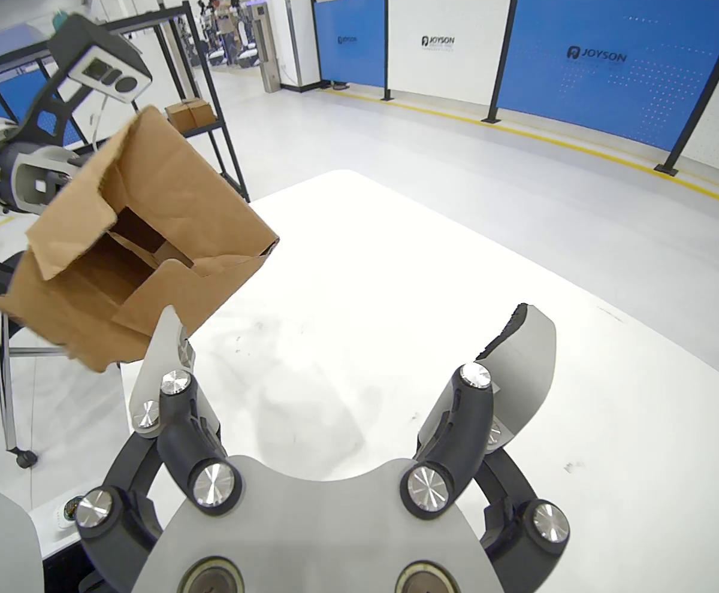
[request] distance from camera to the spot at (596, 288)? Answer in a sentence.
[reply] The spot at (596, 288) lies at roughly 1.27 metres from the camera.
[request] distance from camera to the spot at (223, 360)? Answer in a sentence.
[reply] The spot at (223, 360) lies at roughly 0.37 metres from the camera.
[request] distance from camera to the spot at (582, 252)? Answer in a sentence.
[reply] The spot at (582, 252) lies at roughly 1.42 metres from the camera.
[request] distance from camera to the spot at (512, 41)? Answer in a sentence.
[reply] The spot at (512, 41) lies at roughly 2.23 metres from the camera.
[request] distance from camera to the spot at (53, 147)? Answer in a sentence.
[reply] The spot at (53, 147) lies at roughly 0.19 metres from the camera.
[request] distance from camera to the spot at (520, 160)? Answer in a sentence.
[reply] The spot at (520, 160) lies at roughly 2.08 metres from the camera.
